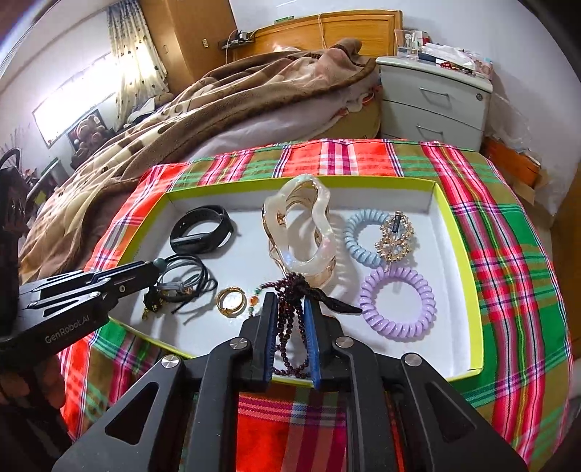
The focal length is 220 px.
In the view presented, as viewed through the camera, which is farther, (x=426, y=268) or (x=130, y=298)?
(x=130, y=298)

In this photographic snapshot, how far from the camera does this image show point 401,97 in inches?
22.52

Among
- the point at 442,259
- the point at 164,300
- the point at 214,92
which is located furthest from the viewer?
the point at 214,92

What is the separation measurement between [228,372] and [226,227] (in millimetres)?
146

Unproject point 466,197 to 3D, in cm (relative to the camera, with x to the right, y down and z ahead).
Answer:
(18.2, -4.8, 17.3)

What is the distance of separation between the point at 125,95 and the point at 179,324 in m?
2.555

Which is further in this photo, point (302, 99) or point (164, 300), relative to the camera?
point (302, 99)

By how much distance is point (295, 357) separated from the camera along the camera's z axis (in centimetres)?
12.5

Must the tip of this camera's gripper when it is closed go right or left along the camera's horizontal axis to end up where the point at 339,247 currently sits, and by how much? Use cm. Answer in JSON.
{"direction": "right", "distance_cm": 3.8}

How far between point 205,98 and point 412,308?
1.050 meters

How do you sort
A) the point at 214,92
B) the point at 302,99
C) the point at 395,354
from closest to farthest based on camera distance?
the point at 395,354 < the point at 302,99 < the point at 214,92

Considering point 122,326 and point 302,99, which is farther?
point 302,99

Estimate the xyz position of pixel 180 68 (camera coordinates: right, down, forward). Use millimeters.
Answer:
(-959, -1553, 1337)

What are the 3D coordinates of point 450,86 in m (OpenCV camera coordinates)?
(0.492, -0.481, 0.414)

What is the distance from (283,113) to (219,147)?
0.592 feet

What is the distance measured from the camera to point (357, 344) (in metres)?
0.074

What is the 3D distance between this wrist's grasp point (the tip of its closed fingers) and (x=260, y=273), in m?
0.048

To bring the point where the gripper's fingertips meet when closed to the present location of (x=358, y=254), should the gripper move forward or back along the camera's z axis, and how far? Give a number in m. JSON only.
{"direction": "forward", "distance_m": 0.028}

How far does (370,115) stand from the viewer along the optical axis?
0.682m

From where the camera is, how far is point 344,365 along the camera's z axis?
0.224ft

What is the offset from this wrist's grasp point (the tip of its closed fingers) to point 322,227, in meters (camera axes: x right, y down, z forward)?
(0.021, -0.047, 0.012)

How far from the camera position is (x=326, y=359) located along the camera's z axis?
71 millimetres

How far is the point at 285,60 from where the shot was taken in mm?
790

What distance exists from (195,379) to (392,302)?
12.4 centimetres

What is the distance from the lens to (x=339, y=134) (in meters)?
0.640

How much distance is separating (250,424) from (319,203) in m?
0.155

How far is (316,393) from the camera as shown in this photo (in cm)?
11.0
